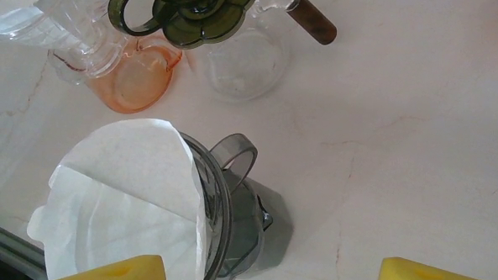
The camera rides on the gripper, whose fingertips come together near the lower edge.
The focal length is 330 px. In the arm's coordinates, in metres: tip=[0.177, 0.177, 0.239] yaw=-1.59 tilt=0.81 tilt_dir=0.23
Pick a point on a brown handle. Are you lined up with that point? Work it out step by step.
Brown handle: pixel (305, 13)
Spot straight below the gripper: (332, 264)
Error right in the picture ≈ -0.007 m
Error up in the picture ≈ 0.217 m
Picture right, in the arm's axes = (cos(yaw), sin(yaw)) = (cos(-1.59), sin(-1.59)) = (-0.019, -1.000)
Picture up, in the arm's axes = (-sin(yaw), cos(yaw)) = (1.000, -0.019)
Move = error right × picture right + error up × picture up = -0.007 × (-0.019, -1.000) + 0.217 × (1.000, -0.019) = (0.217, 0.003) m
Goal = tip + move = (0.177, 0.177) + (0.217, 0.003) = (0.394, 0.180) m
Distance to move = √(0.217² + 0.003²) = 0.217 m
Lined up (within 0.02 m)? 0.217 ≥ 0.02, so no
